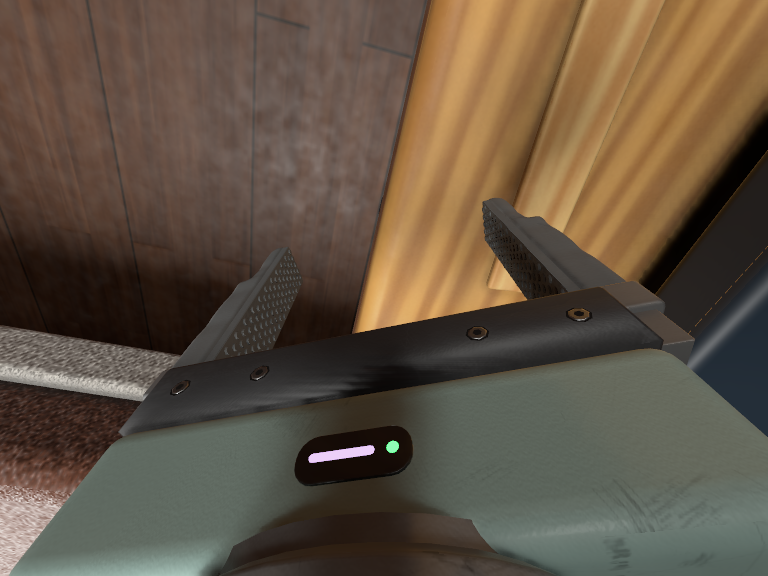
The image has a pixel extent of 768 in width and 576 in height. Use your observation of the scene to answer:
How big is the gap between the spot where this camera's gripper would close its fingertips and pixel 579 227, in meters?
0.14

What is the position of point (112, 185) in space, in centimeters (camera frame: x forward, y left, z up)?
(97.1, 82.6, 31.2)

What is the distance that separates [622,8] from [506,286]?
156mm

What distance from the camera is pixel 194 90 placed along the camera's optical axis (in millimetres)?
844

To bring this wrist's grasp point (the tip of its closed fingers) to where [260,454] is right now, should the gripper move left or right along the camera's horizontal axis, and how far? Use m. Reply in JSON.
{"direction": "left", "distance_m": 0.023}

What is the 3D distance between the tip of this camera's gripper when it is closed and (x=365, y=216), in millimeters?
856

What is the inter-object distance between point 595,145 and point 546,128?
1.23 inches

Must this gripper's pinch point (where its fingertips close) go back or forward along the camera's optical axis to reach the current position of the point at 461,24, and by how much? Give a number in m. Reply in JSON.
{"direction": "back", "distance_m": 0.022}

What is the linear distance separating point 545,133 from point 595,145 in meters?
0.03

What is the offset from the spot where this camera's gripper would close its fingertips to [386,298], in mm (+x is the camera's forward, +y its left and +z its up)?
(62, 0, -34)

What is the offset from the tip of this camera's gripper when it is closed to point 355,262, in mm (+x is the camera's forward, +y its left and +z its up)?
(912, 99, 62)

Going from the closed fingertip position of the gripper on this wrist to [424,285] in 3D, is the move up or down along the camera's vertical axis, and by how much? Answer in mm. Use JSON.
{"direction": "down", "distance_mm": 24}

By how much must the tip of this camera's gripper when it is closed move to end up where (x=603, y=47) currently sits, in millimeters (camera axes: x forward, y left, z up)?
(-24, -108, 95)

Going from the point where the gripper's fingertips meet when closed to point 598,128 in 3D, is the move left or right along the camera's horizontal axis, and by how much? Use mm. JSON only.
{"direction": "right", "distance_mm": 118}

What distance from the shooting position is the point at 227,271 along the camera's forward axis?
1118 mm

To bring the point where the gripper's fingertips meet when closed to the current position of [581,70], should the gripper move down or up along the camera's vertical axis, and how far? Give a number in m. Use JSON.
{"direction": "up", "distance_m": 0.087}

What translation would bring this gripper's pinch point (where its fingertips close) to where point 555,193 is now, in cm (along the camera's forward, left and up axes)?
(1.2, -10.4, 3.3)

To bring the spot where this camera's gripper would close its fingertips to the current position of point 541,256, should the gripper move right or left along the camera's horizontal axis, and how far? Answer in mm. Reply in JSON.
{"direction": "right", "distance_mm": 52}

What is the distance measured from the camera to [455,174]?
0.20 meters

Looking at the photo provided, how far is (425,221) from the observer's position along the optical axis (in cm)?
21.4
